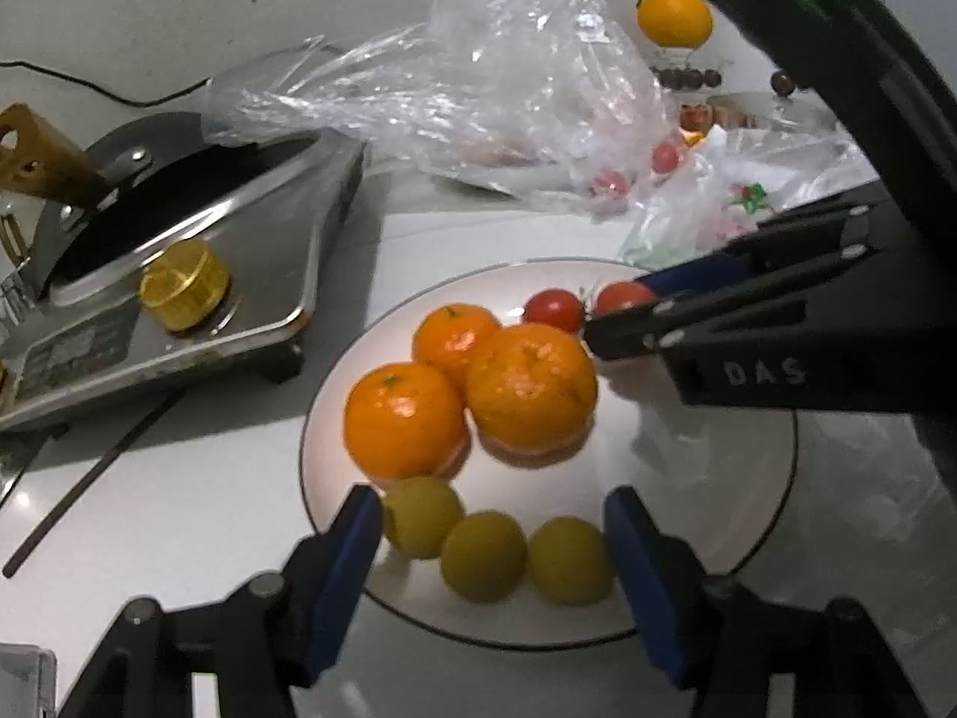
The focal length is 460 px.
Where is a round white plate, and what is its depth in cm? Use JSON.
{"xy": [710, 473], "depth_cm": 14.4}
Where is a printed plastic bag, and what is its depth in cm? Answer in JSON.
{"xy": [519, 90], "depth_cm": 28.8}
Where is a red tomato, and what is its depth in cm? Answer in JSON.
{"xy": [614, 297], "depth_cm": 17.7}
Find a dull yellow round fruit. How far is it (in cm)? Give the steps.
Pixel: (485, 547)
Opposite edges: (440, 556), (525, 556)
Apparent size = 525 - 440 = 85 px
Real size ≈ 2.4 cm
Distance = focal length * real size / apparent size = 460 * 2.4 / 85 = 13.0 cm
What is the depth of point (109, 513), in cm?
18.2
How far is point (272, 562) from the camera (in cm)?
15.6
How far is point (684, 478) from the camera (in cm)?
14.7
